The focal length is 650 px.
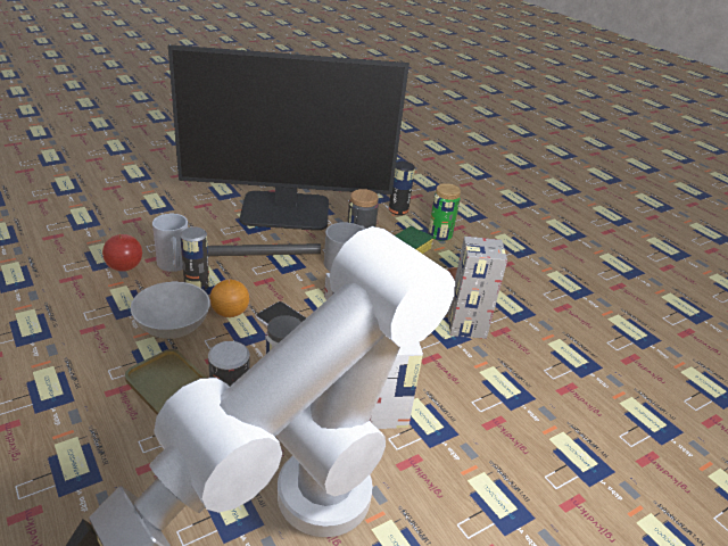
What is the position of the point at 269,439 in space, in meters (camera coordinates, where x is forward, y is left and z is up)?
(0.740, 0.109, -0.191)

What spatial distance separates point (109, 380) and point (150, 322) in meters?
0.16

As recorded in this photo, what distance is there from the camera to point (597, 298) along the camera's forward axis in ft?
4.84

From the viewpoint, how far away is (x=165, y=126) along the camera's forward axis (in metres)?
2.02

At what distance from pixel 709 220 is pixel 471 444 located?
1158mm

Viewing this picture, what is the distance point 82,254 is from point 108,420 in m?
0.51

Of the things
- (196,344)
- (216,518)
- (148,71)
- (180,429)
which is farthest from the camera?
(148,71)

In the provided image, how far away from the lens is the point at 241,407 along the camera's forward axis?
746 mm

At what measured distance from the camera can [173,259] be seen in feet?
4.57

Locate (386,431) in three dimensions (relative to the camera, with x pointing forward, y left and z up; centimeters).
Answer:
(109.8, -3.7, -26.8)

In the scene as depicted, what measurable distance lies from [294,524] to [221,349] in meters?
0.29

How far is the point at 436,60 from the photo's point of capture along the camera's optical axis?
9.281ft

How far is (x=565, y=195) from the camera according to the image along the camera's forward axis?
1882 mm

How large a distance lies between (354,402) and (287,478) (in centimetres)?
21.1

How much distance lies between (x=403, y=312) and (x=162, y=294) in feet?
2.28

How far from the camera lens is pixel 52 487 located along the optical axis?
3.105 ft

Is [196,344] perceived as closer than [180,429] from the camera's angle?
No

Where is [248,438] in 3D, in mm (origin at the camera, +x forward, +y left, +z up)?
(720, 129, -185)

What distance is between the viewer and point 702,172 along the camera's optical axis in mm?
2099

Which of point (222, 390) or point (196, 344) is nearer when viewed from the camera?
point (222, 390)

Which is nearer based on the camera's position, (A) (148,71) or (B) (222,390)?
(B) (222,390)

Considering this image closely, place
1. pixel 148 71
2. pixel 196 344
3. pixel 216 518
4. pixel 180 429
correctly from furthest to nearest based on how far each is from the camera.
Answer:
pixel 148 71
pixel 196 344
pixel 216 518
pixel 180 429

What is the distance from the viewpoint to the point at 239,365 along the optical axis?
40.29 inches
